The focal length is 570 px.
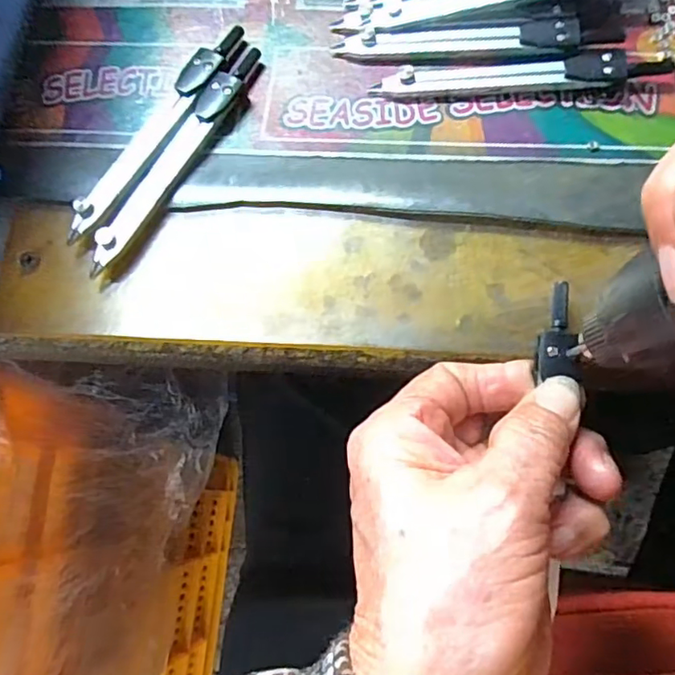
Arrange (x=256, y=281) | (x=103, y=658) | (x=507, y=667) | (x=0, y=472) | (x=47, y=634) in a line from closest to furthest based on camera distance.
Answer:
(x=507, y=667) < (x=256, y=281) < (x=0, y=472) < (x=47, y=634) < (x=103, y=658)

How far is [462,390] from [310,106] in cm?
13.5

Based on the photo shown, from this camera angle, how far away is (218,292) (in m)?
0.22

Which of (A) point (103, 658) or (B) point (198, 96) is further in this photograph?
(A) point (103, 658)

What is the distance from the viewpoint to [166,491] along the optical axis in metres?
0.56

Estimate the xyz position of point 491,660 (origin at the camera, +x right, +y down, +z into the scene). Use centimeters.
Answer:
(3.7, 7.7, 13.5)

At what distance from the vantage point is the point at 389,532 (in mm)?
156

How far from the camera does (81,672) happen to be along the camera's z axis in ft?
1.50

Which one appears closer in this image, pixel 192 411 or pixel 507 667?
pixel 507 667

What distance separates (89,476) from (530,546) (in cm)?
43.7

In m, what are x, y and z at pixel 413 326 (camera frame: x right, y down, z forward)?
(0.028, -0.004, 0.211)

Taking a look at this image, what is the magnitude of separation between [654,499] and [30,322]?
0.42m

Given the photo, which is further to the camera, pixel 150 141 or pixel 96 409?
pixel 96 409

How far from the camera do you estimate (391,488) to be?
16.4cm

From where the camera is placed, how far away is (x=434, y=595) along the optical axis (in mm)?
141

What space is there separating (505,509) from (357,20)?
8.18 inches

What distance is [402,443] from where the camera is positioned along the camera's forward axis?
0.17 meters

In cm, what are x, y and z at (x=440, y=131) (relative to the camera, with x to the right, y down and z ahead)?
(4.2, -8.3, 23.1)

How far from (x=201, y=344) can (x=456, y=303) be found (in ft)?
0.32

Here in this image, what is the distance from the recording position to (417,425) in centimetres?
17.6

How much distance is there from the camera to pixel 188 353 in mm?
222

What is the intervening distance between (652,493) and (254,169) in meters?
0.38

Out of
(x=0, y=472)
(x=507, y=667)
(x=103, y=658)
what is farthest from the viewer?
(x=103, y=658)
